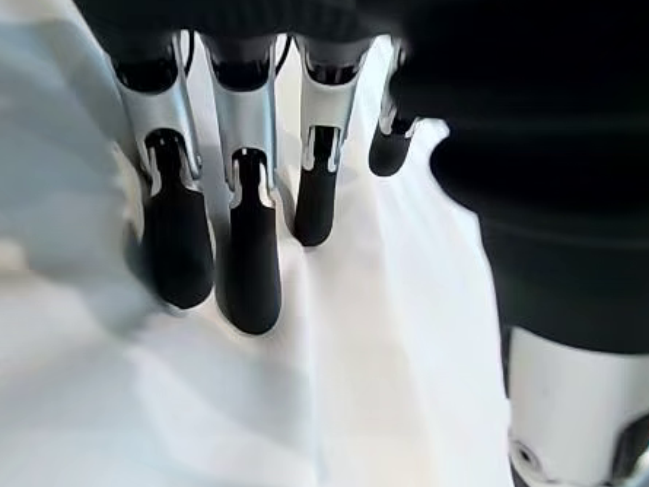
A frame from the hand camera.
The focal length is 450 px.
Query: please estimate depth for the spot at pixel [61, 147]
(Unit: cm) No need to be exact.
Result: Approximately 14 centimetres.
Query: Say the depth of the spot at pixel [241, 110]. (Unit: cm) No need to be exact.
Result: Approximately 15 centimetres.
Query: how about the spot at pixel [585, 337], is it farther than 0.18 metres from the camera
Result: No.
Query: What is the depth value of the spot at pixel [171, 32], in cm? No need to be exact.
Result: Approximately 11 centimetres.
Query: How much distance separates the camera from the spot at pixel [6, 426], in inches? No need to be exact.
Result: Approximately 4 inches.
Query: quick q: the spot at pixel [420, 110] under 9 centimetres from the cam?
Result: Yes.
